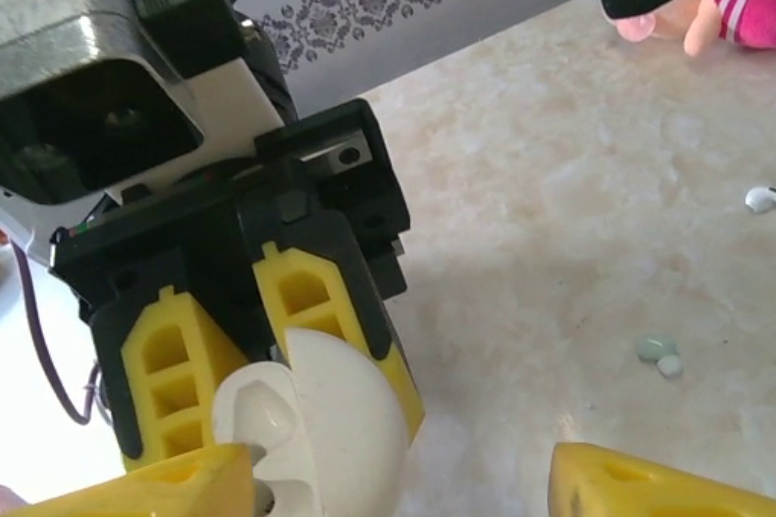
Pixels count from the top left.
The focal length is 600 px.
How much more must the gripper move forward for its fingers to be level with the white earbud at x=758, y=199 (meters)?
Something like 0.283 meters.
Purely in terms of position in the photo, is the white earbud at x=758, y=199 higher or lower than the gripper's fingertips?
In the photo, the white earbud at x=758, y=199 appears higher than the gripper's fingertips.
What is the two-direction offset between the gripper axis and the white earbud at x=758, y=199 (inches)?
The gripper should go 9.0 inches right and 2.5 inches down.
